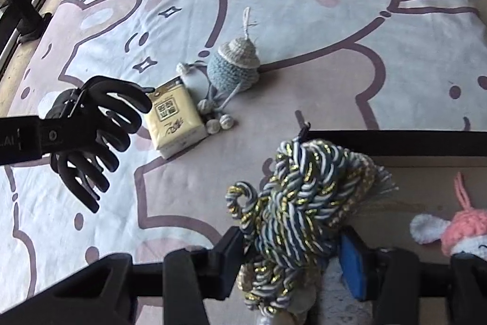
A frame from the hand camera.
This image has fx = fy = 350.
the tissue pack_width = 0.058 meters
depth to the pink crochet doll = 0.237 meters
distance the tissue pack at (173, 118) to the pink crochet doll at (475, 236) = 0.297 meters
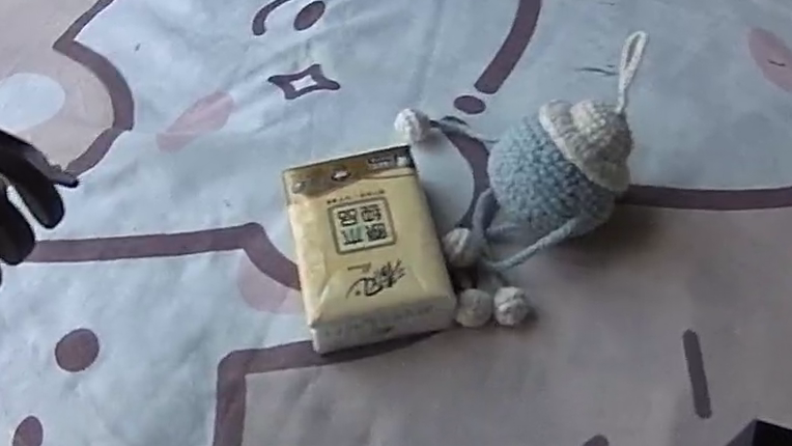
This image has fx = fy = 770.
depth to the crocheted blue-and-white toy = 0.282 meters
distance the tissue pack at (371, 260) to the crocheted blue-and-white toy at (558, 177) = 0.077 meters
